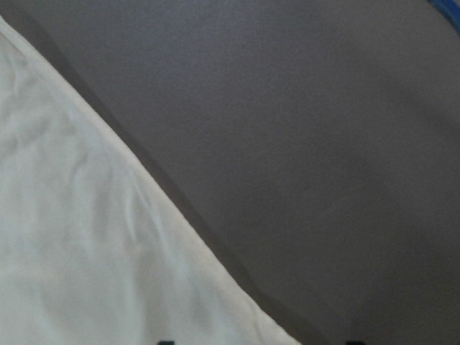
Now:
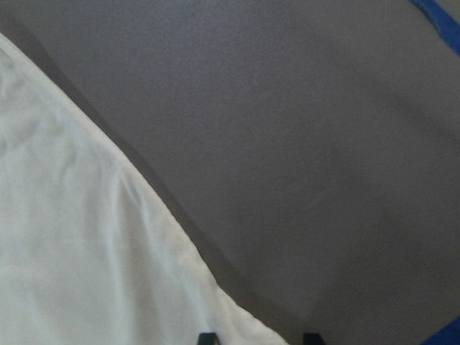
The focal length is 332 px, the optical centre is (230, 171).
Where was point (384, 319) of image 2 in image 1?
[400, 333]
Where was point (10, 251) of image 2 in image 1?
[18, 251]
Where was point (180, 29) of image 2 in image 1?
[196, 29]
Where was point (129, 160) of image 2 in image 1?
[141, 162]
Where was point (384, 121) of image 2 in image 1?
[405, 129]
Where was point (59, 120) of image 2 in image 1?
[71, 119]
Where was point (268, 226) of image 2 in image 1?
[282, 233]
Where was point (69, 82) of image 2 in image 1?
[82, 81]
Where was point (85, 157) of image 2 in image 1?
[97, 158]
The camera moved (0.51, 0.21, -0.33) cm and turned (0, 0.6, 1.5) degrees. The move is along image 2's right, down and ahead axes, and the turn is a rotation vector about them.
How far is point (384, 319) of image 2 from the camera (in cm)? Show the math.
Same point in image 1: (400, 333)
Lens distortion: small
Without the rotation = (400, 333) rotated by (0, -0.6, -1.5) degrees = (400, 328)
Shift in x = 400 - 384 = 16 px
Pixels from centre = 400 - 230 = 170 px
Depth = (focal length * move right - pixels from centre * move ahead) / shift = (332 * 0.51 - 170 * (-0.33)) / 16 = (169.32 - (-56.1)) / 16 = 225.42 / 16 = 14.1 cm
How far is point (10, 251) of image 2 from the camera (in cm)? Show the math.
Same point in image 1: (18, 251)
Lens distortion: small
Without the rotation = (18, 251) rotated by (0, -0.6, -1.5) degrees = (15, 257)
Shift in y = 257 - 251 = 6 px, too small to triangulate
Depth ~ 18.6 cm
